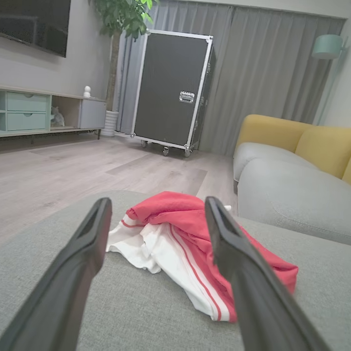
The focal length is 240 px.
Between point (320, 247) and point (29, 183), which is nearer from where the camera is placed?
point (320, 247)

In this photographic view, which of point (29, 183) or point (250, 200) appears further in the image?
point (29, 183)

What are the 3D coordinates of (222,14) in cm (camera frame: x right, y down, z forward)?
(64.5, -225.4, 342.4)

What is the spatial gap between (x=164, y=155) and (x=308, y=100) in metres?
2.184

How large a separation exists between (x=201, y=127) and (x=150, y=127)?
0.997 meters

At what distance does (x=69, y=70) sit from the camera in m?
2.677

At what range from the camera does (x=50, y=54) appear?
233.7 centimetres

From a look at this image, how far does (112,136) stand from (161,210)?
10.687 feet

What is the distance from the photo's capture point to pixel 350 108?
2.452 meters

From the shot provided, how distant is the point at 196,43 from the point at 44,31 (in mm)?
1466

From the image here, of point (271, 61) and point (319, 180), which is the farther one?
point (271, 61)

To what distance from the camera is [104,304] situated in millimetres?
229

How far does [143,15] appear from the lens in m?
3.052

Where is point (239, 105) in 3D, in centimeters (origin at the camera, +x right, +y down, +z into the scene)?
(93.1, -102.1, 360.8)

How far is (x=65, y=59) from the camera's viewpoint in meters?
2.566

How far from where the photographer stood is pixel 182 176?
2150 millimetres

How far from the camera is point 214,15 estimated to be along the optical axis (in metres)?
3.447

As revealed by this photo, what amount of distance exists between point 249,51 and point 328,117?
140.0 centimetres

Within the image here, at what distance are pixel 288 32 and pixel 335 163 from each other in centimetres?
246.4

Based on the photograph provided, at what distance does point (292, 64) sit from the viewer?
337.3cm

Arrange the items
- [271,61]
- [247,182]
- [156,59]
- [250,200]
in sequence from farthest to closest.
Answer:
1. [271,61]
2. [156,59]
3. [247,182]
4. [250,200]

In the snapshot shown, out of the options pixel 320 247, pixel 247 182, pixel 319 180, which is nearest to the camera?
pixel 320 247

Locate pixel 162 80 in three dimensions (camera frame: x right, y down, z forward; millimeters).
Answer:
(-150, -1036, 2644)
